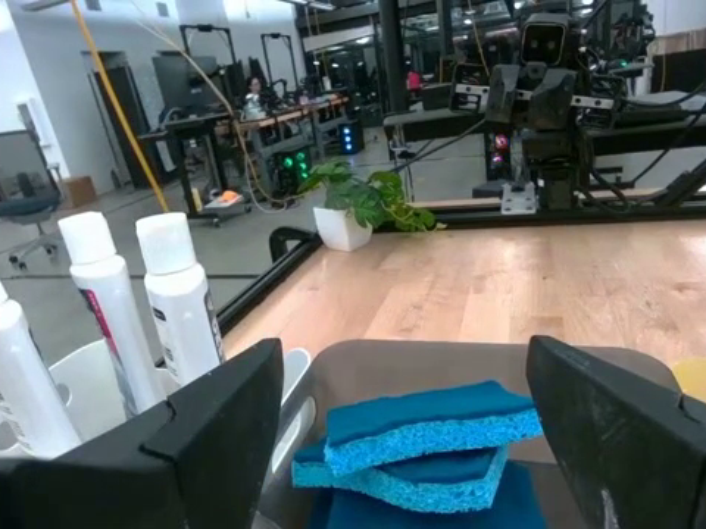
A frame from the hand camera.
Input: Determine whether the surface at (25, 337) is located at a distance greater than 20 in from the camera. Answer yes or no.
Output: No.
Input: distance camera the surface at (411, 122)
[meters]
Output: Roughly 1.165 m.
